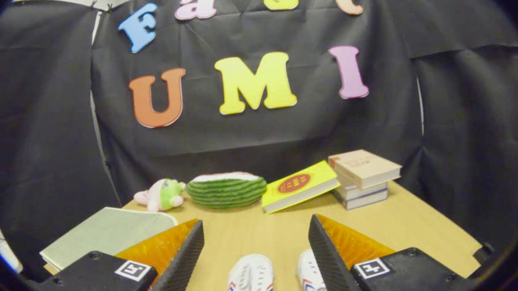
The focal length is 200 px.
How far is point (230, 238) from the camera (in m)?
0.502
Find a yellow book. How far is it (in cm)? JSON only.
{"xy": [299, 185], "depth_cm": 65.6}
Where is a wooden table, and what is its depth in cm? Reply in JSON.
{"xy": [408, 223], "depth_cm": 37.0}
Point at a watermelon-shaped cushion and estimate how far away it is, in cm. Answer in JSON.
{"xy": [226, 189], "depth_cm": 65.6}
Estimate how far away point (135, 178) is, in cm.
98.5
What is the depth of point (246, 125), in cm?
93.7
